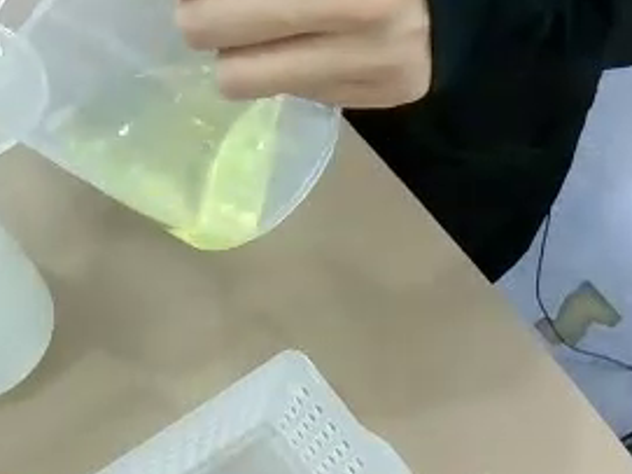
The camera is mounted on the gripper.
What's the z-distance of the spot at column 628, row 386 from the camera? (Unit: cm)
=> 174cm
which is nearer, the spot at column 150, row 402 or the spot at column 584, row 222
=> the spot at column 150, row 402
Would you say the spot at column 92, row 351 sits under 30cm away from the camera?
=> no
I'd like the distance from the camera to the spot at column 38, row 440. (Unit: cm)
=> 46cm
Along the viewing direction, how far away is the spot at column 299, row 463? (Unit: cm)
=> 49cm
